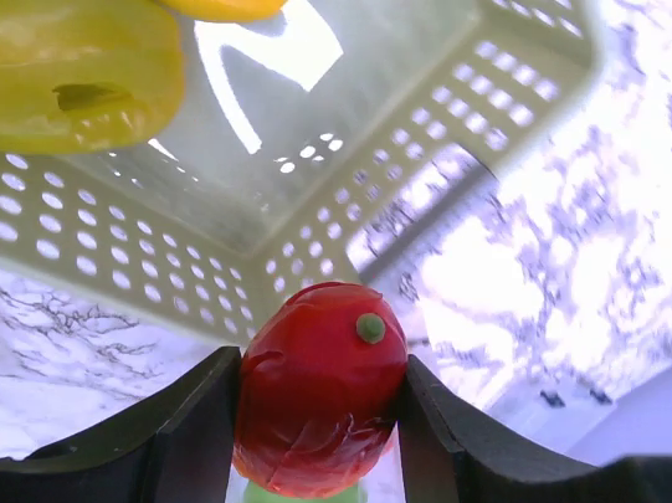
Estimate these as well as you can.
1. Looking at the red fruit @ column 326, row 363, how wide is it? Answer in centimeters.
4.1 cm
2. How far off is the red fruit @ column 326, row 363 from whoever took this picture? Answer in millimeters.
121 mm
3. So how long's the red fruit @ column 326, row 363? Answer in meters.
0.061 m
